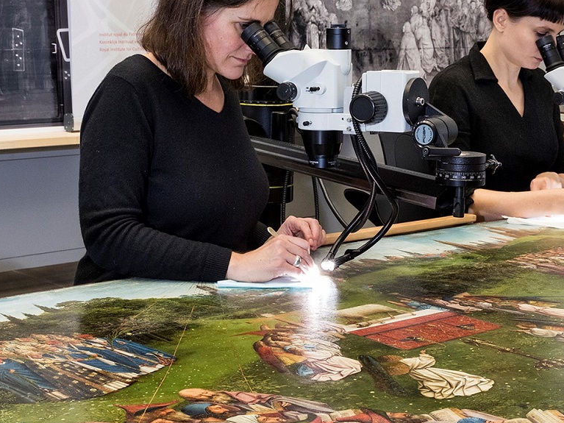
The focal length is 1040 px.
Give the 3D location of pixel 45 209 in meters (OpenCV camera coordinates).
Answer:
(-1.14, -0.01, 4.95)

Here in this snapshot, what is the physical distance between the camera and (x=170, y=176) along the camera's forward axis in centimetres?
229

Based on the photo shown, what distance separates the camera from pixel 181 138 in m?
2.31

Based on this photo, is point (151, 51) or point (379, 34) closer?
point (151, 51)

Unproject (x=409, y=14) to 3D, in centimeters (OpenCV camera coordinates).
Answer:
(72, -112, 609)

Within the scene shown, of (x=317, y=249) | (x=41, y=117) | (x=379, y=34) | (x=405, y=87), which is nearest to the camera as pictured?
(x=405, y=87)

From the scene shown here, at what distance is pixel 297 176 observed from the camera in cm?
591

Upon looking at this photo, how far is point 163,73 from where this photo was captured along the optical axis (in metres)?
2.32

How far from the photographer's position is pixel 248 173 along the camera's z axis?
8.01ft

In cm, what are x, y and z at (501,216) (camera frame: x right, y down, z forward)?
(57, 2, 280)

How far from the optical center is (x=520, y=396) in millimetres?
1389

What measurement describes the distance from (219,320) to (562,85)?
110 cm

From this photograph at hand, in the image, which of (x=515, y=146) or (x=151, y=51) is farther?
(x=515, y=146)

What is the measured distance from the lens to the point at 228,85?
254 cm

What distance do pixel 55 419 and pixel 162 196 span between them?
1050 mm

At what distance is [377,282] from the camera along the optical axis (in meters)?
2.04

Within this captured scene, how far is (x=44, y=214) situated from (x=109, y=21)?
3.18 ft

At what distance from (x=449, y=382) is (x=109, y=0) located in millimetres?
3640

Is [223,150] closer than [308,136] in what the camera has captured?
No

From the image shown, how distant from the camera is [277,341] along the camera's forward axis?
5.31 feet

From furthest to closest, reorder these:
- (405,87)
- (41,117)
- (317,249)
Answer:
1. (41,117)
2. (317,249)
3. (405,87)

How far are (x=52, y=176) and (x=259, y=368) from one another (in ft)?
12.0

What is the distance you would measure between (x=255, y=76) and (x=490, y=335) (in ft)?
5.86
